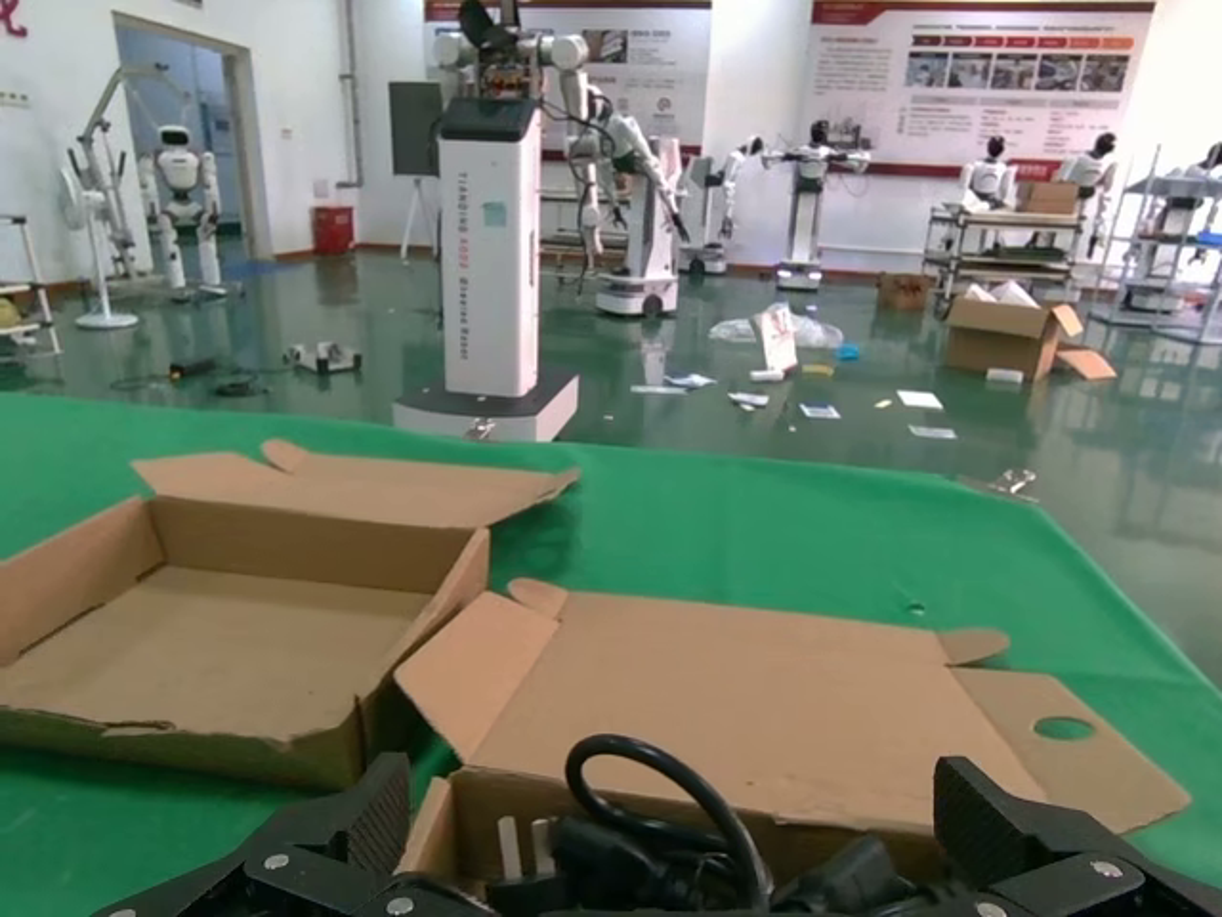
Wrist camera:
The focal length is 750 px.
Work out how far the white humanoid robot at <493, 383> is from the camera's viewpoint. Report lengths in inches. Approximately 106.0 inches
